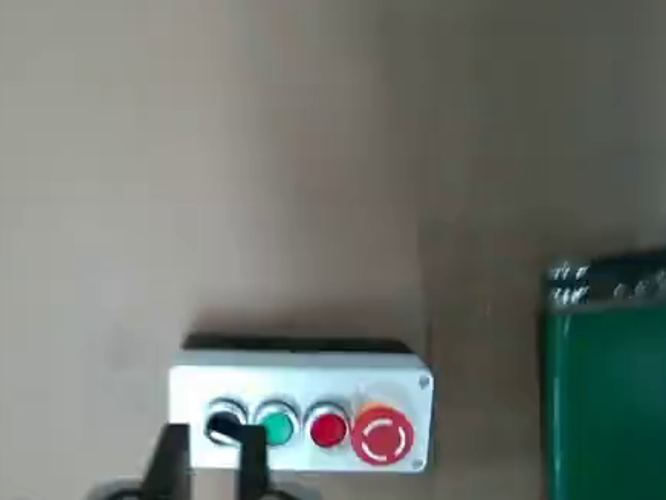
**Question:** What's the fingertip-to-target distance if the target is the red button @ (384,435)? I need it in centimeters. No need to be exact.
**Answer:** around 24 cm

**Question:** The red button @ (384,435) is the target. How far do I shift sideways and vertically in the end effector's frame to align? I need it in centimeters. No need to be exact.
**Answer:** 9 cm to the right, 8 cm down

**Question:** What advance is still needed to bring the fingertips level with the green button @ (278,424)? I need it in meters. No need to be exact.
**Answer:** around 0.21 m

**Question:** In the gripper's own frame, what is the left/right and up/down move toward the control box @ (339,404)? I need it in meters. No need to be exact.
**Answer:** 0.06 m to the right, 0.07 m down

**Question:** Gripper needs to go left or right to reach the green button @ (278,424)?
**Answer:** right

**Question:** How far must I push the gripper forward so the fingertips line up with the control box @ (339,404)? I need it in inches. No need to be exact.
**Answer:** around 9 in

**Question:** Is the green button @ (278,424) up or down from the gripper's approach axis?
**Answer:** down

